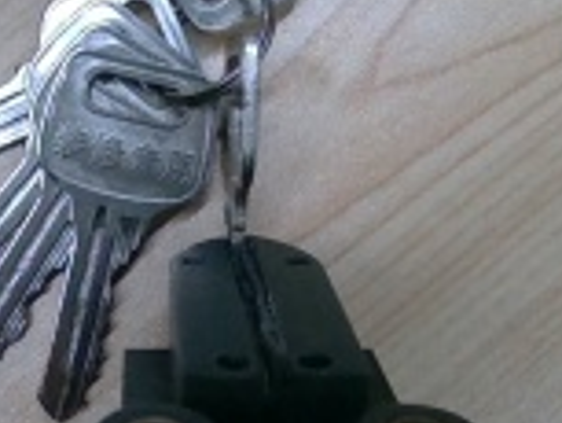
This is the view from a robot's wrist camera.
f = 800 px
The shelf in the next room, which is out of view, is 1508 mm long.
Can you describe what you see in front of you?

A bunch of silver metal keys on a ring lies on the left, over a pale surface with a wood grain pattern. At the bottom is a black part with a slot down its middle, and the metal ring reaches into that slot.

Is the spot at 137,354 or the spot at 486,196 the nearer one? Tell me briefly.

The spot at 137,354 is in front.

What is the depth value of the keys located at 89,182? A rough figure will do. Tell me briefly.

Close to 11 centimetres.

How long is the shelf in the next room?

The shelf in the next room is 1508 mm long.

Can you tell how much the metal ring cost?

No, I can't tell its price from the photo.

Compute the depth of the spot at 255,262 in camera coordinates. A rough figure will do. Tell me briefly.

I'd say 9 centimetres.

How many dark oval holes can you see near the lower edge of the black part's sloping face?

Two

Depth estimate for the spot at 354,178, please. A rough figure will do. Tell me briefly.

Its depth is about 12 centimetres.

